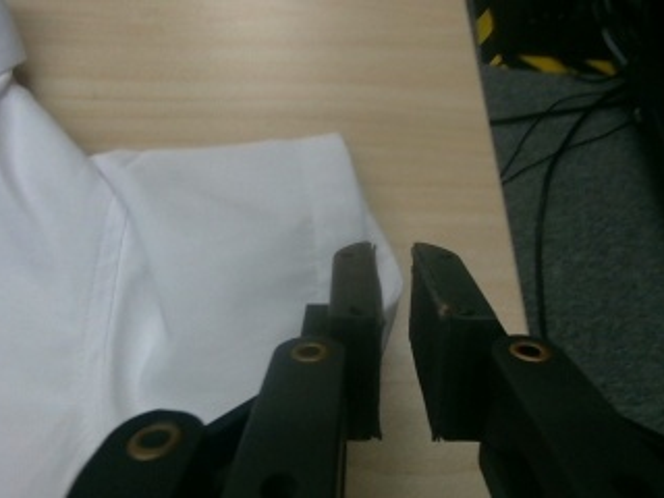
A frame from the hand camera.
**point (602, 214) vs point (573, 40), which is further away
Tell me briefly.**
Of the pair point (602, 214) and point (573, 40), the one farther out is point (573, 40).

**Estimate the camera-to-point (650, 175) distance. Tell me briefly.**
The depth of point (650, 175) is 993 mm.

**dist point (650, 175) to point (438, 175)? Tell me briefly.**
A straight line from point (650, 175) to point (438, 175) would be 1081 mm long.

